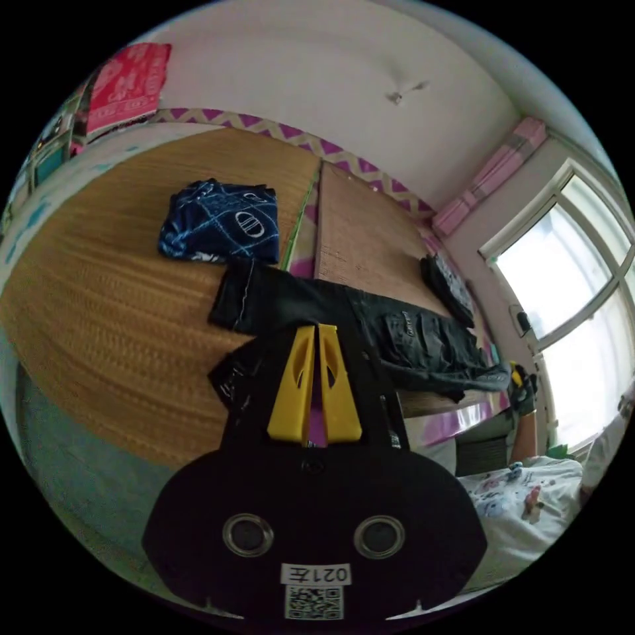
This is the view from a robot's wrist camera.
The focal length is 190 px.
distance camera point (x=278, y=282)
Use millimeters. 423
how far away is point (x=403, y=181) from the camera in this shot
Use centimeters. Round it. 163
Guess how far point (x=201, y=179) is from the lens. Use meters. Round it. 0.51
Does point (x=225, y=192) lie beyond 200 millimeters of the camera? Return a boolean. True
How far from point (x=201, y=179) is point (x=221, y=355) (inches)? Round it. 28
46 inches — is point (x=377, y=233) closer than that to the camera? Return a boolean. True
